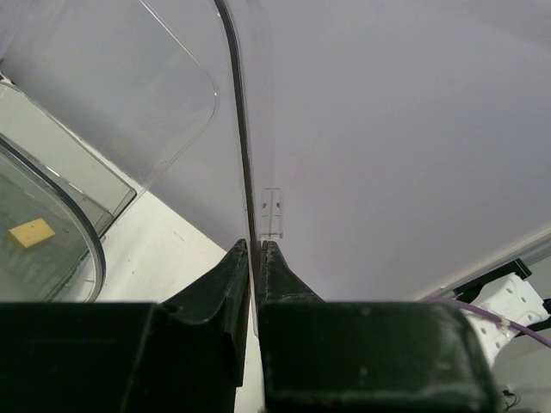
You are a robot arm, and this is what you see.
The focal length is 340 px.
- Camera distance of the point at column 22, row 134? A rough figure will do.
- 53 centimetres
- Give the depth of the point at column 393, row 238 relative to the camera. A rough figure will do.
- 76 centimetres
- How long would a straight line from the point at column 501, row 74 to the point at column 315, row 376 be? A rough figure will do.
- 69 centimetres
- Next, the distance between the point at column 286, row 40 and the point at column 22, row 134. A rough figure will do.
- 45 centimetres
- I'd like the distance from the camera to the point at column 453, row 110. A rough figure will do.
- 59 centimetres
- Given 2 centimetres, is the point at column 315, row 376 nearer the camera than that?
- no
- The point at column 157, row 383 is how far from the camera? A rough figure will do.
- 4 centimetres
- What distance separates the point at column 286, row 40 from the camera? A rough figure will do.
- 56 centimetres
